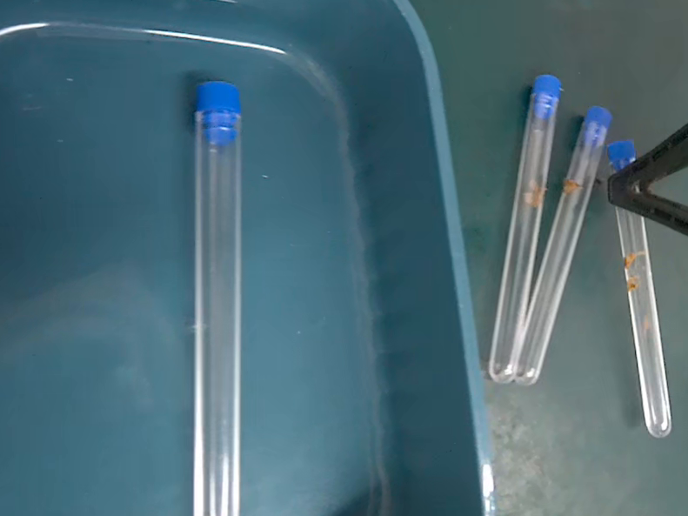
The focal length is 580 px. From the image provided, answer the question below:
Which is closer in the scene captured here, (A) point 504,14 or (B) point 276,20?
(B) point 276,20

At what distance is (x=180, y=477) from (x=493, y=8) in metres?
0.257

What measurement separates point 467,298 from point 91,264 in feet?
0.424

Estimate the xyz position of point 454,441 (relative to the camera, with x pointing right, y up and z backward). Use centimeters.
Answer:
(4.1, -6.3, -21.3)

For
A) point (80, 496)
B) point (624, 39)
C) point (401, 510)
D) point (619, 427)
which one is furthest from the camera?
point (624, 39)

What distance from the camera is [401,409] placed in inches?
9.65

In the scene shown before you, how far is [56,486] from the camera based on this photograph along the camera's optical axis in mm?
221

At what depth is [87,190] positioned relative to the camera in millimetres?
235

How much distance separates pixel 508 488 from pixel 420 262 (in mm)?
124

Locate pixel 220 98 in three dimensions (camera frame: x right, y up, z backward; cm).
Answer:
(-4.4, 5.7, -24.4)

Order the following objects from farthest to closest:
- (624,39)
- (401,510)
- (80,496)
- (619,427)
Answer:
(624,39)
(619,427)
(401,510)
(80,496)

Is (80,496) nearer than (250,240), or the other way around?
(80,496)

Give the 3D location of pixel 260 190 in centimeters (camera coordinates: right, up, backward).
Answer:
(-3.1, 2.6, -25.5)

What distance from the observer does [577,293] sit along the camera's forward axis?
0.306 m

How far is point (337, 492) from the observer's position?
249 mm

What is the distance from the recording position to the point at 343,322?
259 mm

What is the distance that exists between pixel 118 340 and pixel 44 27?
105 mm

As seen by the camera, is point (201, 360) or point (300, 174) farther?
point (300, 174)

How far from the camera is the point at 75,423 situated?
0.225m

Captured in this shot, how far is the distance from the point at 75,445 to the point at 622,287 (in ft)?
0.869

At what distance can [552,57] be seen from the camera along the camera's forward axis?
0.323m

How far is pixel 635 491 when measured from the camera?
302mm
